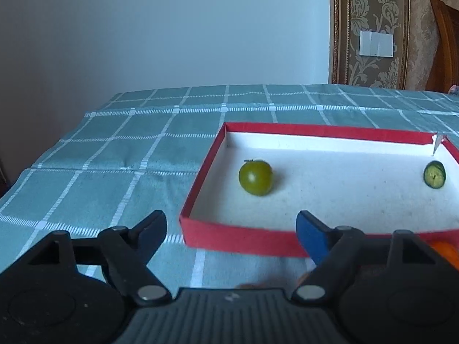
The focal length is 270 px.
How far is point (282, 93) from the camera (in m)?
0.59
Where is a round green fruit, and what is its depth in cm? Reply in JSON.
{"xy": [255, 178], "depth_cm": 25.7}
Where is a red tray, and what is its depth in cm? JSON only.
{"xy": [239, 234], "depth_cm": 19.1}
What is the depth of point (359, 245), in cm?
8.3
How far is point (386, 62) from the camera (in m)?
0.88
